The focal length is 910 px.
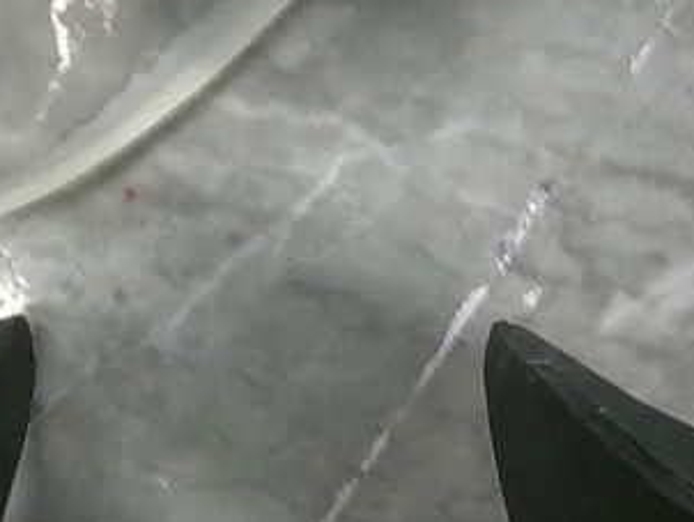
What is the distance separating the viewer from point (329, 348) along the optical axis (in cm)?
15.8

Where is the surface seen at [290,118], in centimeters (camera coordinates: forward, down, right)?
(15.4, -2.4, -1.0)

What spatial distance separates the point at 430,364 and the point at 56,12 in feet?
0.289

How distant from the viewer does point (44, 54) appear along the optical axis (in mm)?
149

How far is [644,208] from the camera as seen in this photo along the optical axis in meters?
0.161

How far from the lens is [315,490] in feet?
0.523

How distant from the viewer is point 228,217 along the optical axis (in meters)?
0.154

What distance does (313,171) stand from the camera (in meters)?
0.155

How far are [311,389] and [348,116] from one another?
0.048 m

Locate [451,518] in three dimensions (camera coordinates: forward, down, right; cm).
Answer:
(16.2, 4.5, 1.8)

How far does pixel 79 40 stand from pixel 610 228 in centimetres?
9.7

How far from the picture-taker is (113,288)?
153 mm

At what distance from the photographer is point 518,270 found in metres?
0.160

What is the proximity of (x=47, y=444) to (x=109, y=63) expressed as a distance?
67 mm

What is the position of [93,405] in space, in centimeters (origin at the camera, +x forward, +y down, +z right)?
(15.5, 2.5, -4.4)

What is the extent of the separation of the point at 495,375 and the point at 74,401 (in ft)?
0.234

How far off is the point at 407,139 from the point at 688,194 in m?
0.050

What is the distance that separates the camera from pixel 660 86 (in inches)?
6.28
